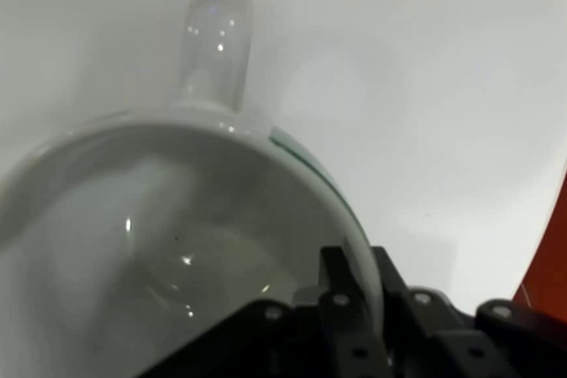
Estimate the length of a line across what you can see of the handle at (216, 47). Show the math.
Real span ~ 2.8 cm
Edge pixels: (182, 44), (249, 51)
Span in pixels = sqrt((249 - 182)**2 + (51 - 44)**2) = 67 px
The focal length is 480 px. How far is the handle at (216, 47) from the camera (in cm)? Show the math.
Distance from the camera = focal length * real span / span in pixels = 480 * 2.8 / 67 = 20.1 cm
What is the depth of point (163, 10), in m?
0.194
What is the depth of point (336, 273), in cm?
14.5
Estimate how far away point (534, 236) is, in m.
0.230
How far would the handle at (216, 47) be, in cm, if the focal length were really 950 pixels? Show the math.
Distance from the camera = focal length * real span / span in pixels = 950 * 2.8 / 67 = 39.7 cm
